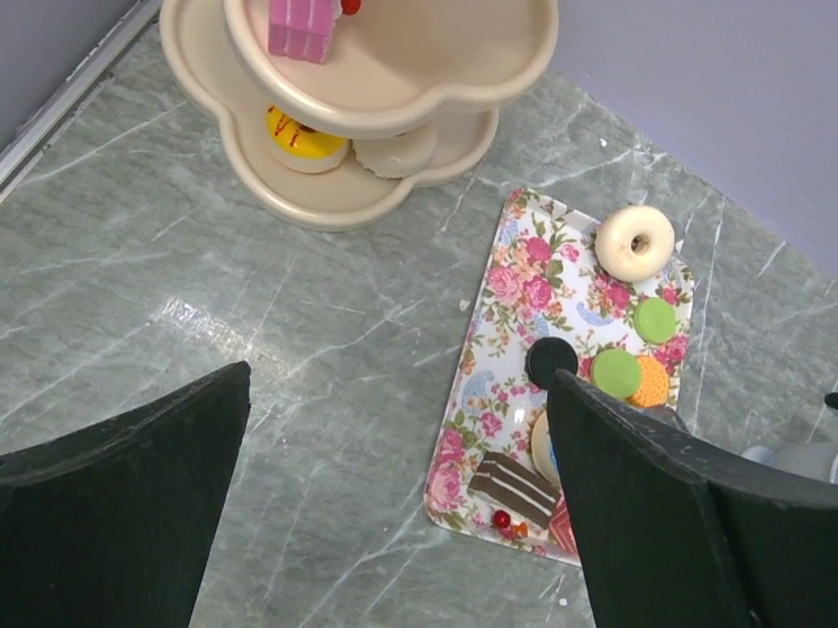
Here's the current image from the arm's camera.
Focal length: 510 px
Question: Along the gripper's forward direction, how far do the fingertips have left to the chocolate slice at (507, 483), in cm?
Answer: About 6.8cm.

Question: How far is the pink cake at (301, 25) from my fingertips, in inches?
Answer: About 8.5in.

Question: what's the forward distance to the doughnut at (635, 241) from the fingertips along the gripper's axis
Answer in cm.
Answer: About 27.8cm.

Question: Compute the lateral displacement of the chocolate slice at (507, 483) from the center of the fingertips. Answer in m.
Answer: 0.073m to the right.

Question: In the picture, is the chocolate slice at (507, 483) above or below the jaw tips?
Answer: Below.

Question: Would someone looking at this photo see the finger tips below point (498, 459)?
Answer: No.

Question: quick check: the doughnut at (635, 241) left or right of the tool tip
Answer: Right.

